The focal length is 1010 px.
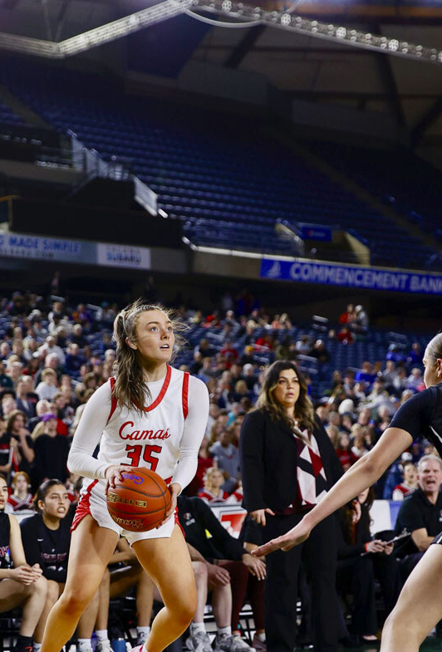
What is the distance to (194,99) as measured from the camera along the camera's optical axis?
3553 cm

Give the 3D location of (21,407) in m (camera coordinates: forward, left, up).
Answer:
(12.59, 2.49, -1.02)

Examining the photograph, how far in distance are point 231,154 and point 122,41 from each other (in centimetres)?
512

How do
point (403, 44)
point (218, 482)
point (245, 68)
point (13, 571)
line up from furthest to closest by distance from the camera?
point (245, 68)
point (403, 44)
point (218, 482)
point (13, 571)

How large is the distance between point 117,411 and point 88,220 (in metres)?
22.4

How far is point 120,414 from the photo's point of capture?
15.6 ft

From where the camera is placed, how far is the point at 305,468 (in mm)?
7321

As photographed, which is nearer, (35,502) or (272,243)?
(35,502)

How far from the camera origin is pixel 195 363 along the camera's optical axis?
19.2 m

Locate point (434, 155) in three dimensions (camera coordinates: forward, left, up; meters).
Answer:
(39.24, -8.28, 6.59)

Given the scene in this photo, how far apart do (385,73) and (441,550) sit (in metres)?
35.2

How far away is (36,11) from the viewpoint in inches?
1283

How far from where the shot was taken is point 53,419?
36.3 feet

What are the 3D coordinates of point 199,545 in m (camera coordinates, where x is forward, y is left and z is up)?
(8.49, 0.18, -1.86)

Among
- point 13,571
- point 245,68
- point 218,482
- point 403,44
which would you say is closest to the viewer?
point 13,571

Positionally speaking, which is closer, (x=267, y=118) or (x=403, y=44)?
(x=403, y=44)

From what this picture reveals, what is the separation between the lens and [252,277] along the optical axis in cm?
2862

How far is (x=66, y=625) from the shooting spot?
15.3ft

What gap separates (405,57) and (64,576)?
31221mm

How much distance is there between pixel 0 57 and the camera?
108 feet

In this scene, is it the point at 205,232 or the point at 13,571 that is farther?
the point at 205,232

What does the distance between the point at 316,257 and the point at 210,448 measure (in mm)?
17283

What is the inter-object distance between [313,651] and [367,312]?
88.2 feet
